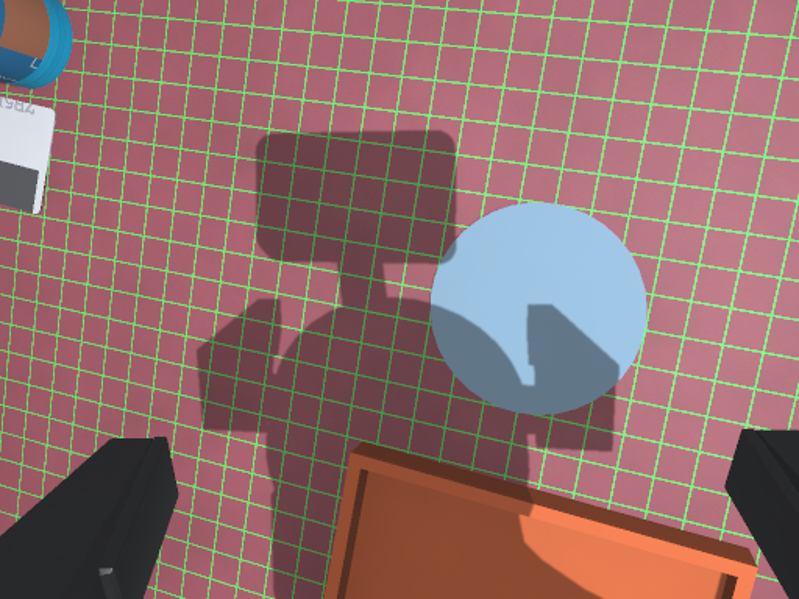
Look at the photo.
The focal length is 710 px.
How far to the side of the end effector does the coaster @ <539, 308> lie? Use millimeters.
Right 53 mm

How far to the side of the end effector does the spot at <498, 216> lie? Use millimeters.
Right 37 mm

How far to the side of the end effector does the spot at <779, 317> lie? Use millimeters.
Right 142 mm

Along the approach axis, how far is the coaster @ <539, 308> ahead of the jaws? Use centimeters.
17.2 cm

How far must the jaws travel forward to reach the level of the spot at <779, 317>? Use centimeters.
15.1 cm

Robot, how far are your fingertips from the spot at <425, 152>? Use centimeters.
21.8 cm

